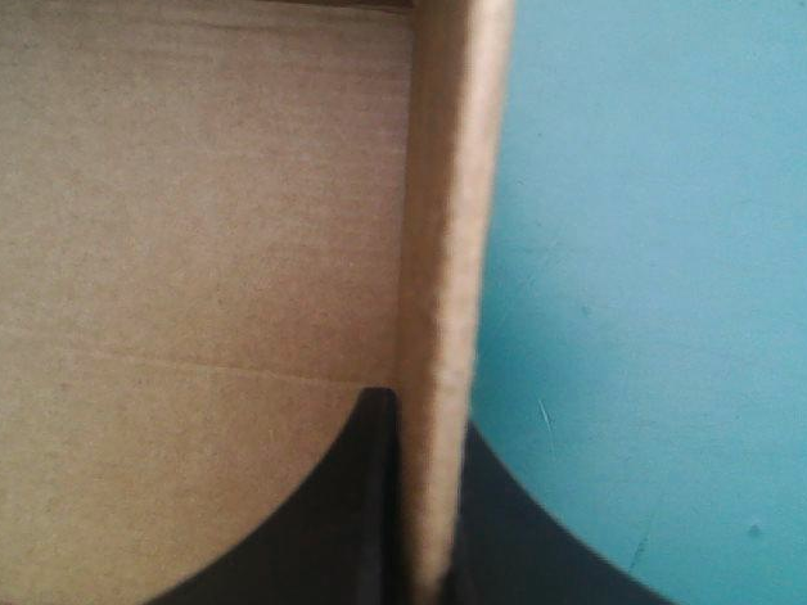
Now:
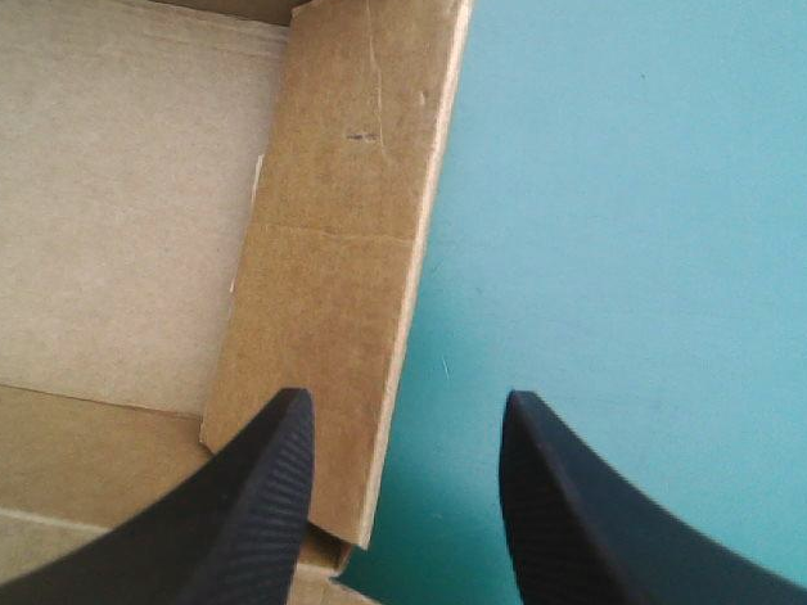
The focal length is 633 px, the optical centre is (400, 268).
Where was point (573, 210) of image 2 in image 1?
[711, 194]
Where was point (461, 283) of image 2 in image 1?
[560, 302]
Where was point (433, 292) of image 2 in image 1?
[523, 316]
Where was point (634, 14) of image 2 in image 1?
out of view
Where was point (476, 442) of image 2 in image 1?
[592, 511]
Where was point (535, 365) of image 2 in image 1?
[667, 407]
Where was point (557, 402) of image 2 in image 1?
[701, 456]
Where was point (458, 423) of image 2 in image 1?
[566, 486]
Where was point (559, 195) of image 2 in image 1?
[689, 177]
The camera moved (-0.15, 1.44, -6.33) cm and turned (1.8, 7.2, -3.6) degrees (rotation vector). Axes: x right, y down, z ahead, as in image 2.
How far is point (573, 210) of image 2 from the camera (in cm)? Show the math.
In image 1: (711, 194)
Lens distortion: small
With the camera's turn undone = (711, 194) rotated by (-1.8, -7.2, 3.6) degrees = (620, 234)
Disparity in x = 620 − 573 = 47 px
Pixels from centre = 620 − 400 = 220 px
Depth = (focal length × move right − pixels from centre × move ahead) / disparity = (633 × (-0.15) − 220 × (-6.33)) / 47 = (-94.95 − (-1392.6)) / 47 = 1297.65 / 47 = 27.6 cm
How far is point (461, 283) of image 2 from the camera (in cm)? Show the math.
In image 1: (560, 302)
Lens distortion: small
With the camera's turn undone = (560, 302) rotated by (-1.8, -7.2, 3.6) degrees = (475, 328)
Disparity in y = 328 − 283 = 45 px
Pixels from centre = 328 − 268 = 60 px
Depth = (focal length × move down − pixels from centre × move ahead) / disparity = (633 × 1.44 − 60 × (-6.33)) / 45 = (911.52 − (-379.8)) / 45 = 1291.32 / 45 = 28.7 cm
